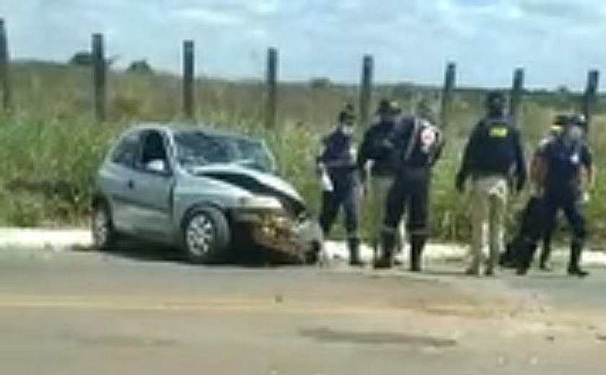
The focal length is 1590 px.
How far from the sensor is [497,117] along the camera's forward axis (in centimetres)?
1717

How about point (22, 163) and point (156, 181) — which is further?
point (22, 163)

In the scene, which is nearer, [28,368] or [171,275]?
[28,368]

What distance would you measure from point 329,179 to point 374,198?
114 cm

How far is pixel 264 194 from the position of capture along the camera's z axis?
1842 centimetres

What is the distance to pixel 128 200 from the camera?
1967 centimetres

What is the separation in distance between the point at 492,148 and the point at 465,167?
18.2 inches

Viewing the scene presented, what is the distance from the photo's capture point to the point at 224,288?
15.6 metres

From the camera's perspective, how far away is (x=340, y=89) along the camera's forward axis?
98.0 ft

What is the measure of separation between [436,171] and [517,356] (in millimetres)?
12059

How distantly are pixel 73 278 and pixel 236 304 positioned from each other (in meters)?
2.53

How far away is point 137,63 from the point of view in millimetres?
29734

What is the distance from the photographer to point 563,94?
27.2 metres

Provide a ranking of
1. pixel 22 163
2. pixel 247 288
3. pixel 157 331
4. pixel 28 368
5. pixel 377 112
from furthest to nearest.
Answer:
pixel 22 163
pixel 377 112
pixel 247 288
pixel 157 331
pixel 28 368

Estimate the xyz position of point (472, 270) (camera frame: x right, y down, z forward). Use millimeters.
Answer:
(1883, 924, 17656)

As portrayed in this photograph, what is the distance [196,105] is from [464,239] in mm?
8401

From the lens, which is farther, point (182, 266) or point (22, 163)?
point (22, 163)

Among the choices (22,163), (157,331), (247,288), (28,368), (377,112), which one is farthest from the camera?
(22,163)

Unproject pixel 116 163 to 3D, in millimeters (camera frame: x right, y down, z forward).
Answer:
(-2369, -307, 20234)

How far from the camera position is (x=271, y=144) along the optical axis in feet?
84.6

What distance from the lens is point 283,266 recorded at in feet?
60.7

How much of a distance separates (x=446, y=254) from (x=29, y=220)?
20.6 ft

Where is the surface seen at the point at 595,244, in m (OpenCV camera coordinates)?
(4.09, 0.79, 22.28)
